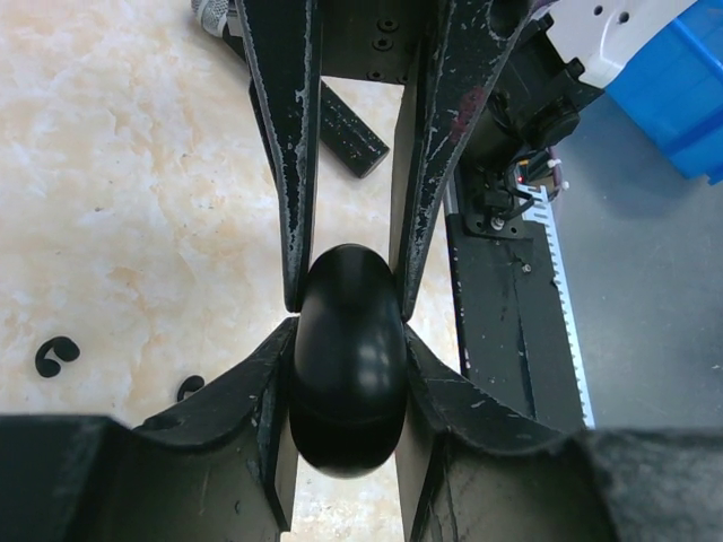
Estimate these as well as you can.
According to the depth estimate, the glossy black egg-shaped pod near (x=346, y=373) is 101 mm from the camera.
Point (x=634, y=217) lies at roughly 585 mm from the camera.
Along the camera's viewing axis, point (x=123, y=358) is 329 mm out.
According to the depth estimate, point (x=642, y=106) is 638 mm from the camera.
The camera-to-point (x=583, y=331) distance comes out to 488 mm.
